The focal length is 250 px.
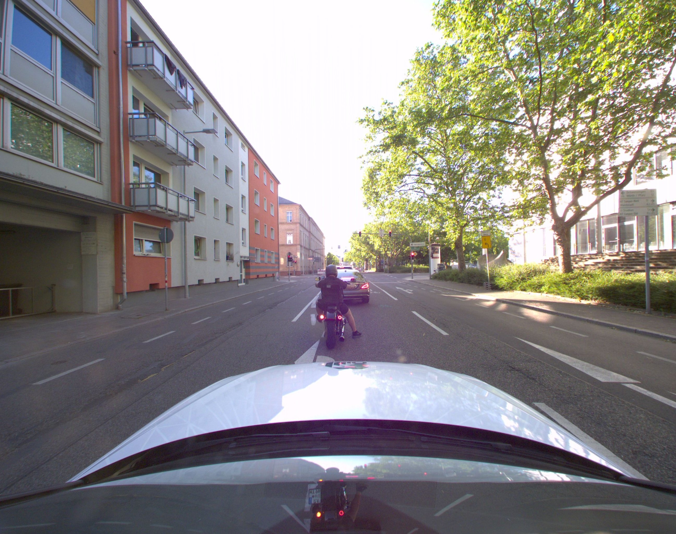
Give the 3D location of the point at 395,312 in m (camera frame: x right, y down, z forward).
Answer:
(1.75, 1.53, 8.39)

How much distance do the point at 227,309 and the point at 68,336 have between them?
4.33 metres

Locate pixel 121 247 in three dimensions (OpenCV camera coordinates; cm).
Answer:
(-838, -67, 956)

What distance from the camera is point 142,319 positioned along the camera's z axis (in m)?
8.37

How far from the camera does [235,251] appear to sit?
19388 mm

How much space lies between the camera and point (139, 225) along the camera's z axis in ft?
35.8

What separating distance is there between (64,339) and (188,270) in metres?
7.96

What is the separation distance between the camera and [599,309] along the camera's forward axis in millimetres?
7971

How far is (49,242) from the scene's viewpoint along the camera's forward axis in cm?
909

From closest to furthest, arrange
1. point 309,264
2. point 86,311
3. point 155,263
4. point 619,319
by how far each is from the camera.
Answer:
point 619,319, point 86,311, point 155,263, point 309,264

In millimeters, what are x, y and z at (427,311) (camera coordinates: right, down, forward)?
(2828, 1531, 8424)

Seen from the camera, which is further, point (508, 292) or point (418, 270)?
point (418, 270)

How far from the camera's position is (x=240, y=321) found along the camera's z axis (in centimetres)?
770

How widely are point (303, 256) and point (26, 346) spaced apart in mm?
43895

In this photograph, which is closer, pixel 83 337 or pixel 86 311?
pixel 83 337

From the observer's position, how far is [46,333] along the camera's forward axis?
20.9ft

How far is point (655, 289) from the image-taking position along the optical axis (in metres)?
7.41

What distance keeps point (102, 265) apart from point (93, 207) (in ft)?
6.80

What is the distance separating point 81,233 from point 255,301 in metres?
6.67

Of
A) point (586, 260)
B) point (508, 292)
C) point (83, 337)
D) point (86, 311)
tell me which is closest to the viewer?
point (83, 337)

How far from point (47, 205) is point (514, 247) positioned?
40.3 metres

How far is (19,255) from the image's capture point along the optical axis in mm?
9087

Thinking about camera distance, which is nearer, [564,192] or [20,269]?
[20,269]
